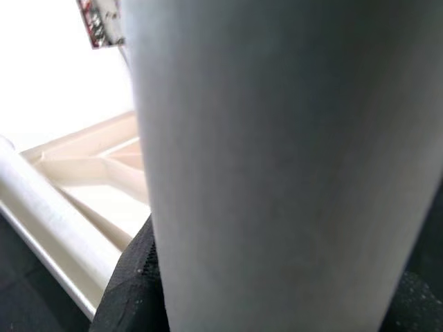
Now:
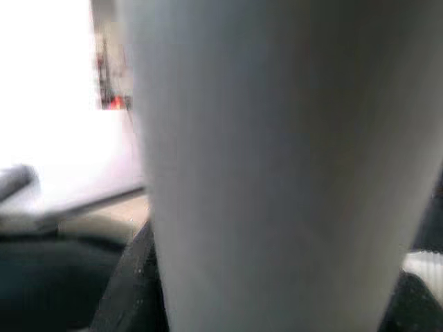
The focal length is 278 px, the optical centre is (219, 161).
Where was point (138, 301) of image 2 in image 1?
on the gripper
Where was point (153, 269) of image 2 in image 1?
on the gripper
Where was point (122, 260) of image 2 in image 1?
on the gripper
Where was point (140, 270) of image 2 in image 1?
on the gripper
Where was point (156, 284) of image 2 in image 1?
on the gripper
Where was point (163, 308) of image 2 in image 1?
on the gripper
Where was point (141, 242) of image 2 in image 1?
on the gripper
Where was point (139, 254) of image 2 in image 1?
on the gripper
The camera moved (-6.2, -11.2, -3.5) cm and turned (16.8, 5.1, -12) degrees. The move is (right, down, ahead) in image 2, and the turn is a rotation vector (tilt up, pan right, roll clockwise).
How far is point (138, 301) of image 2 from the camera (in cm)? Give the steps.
Match in image 1: it moves with the camera, so can't triangulate
Depth: about 5.9 cm
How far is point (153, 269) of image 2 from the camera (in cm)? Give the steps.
Match in image 1: it moves with the camera, so can't triangulate
Depth: about 6.4 cm
